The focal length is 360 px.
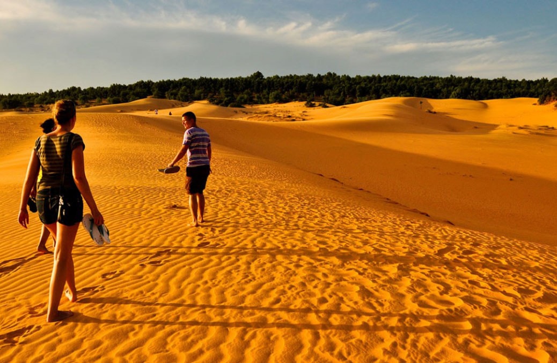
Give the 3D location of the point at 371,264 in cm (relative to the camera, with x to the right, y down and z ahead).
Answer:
(129, 115, 505)

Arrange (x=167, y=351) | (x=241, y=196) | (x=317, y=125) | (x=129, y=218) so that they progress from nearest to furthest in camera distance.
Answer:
(x=167, y=351) → (x=129, y=218) → (x=241, y=196) → (x=317, y=125)

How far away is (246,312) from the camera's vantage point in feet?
12.5

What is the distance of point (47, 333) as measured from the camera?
345 cm

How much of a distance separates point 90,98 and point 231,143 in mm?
67265

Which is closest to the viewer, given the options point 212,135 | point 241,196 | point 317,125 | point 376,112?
point 241,196

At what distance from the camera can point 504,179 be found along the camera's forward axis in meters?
16.4

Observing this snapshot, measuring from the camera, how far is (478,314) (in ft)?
12.3

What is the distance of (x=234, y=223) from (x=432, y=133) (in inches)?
1079

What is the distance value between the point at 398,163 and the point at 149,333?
59.2ft

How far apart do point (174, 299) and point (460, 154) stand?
21930mm

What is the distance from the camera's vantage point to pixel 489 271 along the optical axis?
4988 millimetres

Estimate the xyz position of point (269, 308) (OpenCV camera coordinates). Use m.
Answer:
(-0.09, 1.35, 3.85)

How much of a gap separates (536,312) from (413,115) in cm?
4327

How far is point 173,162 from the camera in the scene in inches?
244

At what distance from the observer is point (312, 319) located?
3.64 meters

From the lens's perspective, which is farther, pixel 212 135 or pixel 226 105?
pixel 226 105

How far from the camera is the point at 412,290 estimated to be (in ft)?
14.0

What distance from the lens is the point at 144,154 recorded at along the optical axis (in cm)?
1628

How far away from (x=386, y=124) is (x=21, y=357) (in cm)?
3349

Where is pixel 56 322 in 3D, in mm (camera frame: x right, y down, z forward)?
(-2192, 1391, 3586)

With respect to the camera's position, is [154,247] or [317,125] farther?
[317,125]
